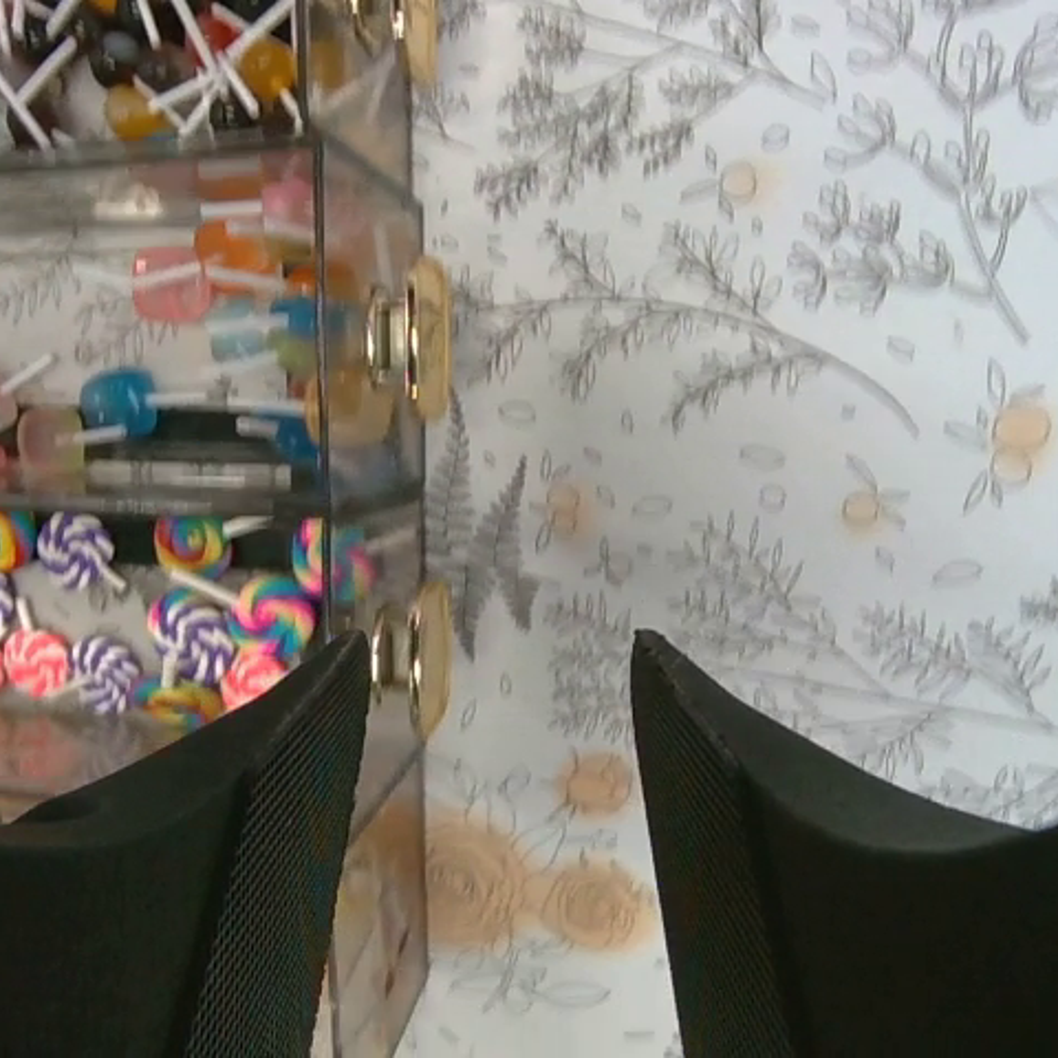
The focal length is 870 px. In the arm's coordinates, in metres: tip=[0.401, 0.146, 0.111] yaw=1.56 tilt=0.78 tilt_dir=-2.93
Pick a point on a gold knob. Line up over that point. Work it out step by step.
Gold knob: at (408, 640)
Where the gripper would land: (578, 566)
Gap right in the picture ≈ -0.044 m
Gap up in the picture ≈ -0.018 m
Picture right, in the arm's axes = (cos(yaw), sin(yaw)) = (cos(1.56), sin(1.56)) = (0.011, 1.000)
Picture up, in the arm's axes = (-sin(yaw), cos(yaw)) = (-1.000, 0.011)
Move = gap right * picture right + gap up * picture up = -0.044 * (0.011, 1.000) + (-0.018) * (-1.000, 0.011) = (0.018, -0.044) m
Goal = tip + move = (0.401, 0.146) + (0.018, -0.044) = (0.419, 0.102) m
Length of the move = sqrt(0.018^2 + (-0.044)^2) = 0.048 m
Lined up before the move (within 0.02 m)? 0.048 >= 0.02, so no
